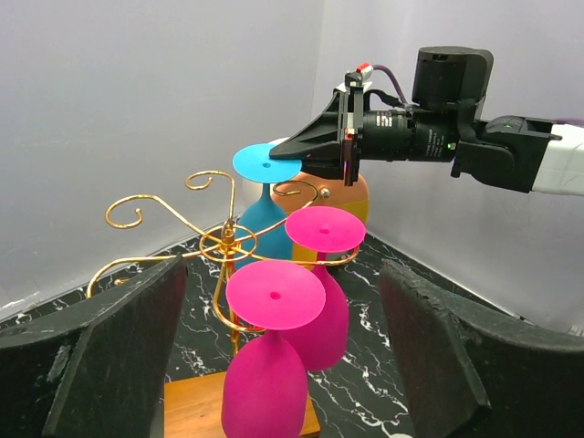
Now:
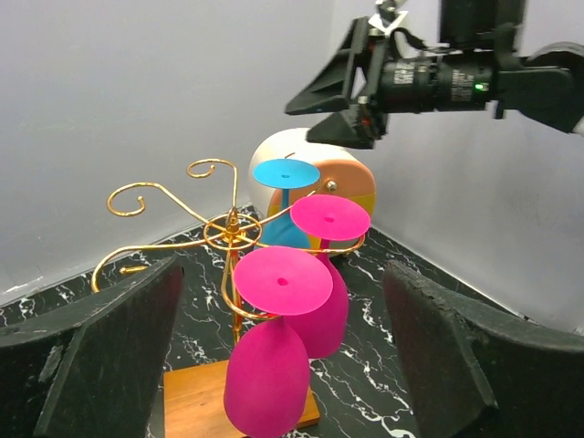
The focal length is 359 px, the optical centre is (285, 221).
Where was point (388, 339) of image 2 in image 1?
[385, 344]
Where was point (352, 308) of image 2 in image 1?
[351, 315]
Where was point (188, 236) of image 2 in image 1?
[184, 247]
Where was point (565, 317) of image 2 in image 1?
[559, 316]
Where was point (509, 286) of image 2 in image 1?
[504, 287]
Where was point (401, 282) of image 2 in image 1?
on the gripper
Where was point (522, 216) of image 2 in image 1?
[513, 218]
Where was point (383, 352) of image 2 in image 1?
[381, 357]
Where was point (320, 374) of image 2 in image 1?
[319, 381]
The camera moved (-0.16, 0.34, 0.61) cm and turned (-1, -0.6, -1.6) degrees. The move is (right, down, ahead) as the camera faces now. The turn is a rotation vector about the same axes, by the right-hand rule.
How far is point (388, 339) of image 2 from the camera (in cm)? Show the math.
In image 1: (385, 344)
Lens distortion: small
With the camera's turn undone = (385, 344) rotated by (1, 0.6, 1.6) degrees = (385, 340)
Shift in x = 385 - 388 = -3 px, too small to triangulate
Depth by eye ≈ 63.8 cm
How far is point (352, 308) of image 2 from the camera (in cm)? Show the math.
In image 1: (351, 315)
Lens distortion: small
With the camera's turn undone = (351, 315) rotated by (1, 0.6, 1.6) degrees = (352, 310)
Shift in y = 310 - 308 = 2 px, too small to triangulate
Depth by eye ≈ 69.0 cm
